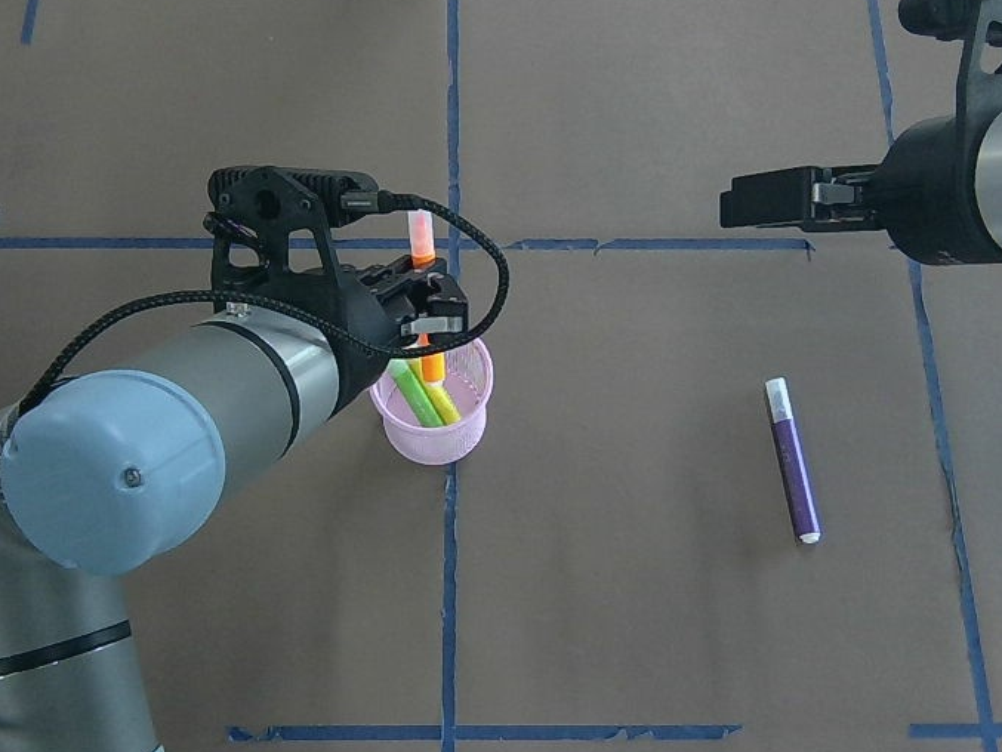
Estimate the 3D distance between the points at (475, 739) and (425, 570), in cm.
12.8
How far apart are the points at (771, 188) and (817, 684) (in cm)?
41.2
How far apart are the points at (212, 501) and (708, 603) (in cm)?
48.2
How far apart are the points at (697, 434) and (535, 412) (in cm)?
13.3
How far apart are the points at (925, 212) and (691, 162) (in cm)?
45.3
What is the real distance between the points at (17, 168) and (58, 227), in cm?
7.8
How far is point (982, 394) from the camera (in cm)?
85.5
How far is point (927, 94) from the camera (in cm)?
95.9
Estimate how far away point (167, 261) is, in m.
0.889
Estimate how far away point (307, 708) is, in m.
0.762
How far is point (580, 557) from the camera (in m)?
0.800
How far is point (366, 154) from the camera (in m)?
0.931
